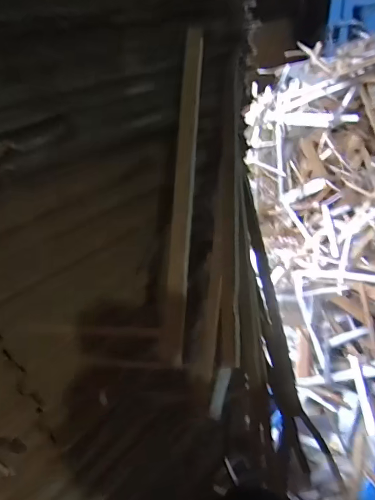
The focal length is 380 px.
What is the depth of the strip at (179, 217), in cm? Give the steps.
Edge pixels: (193, 28), (168, 365)
True size ≈ 34.1 cm
Apparent size = sqrt((193 - 168)^2 + (365 - 28)^2) = 338 px
Depth = focal length * true size / apparent size = 380 * 34.1 / 338 = 38.3 cm
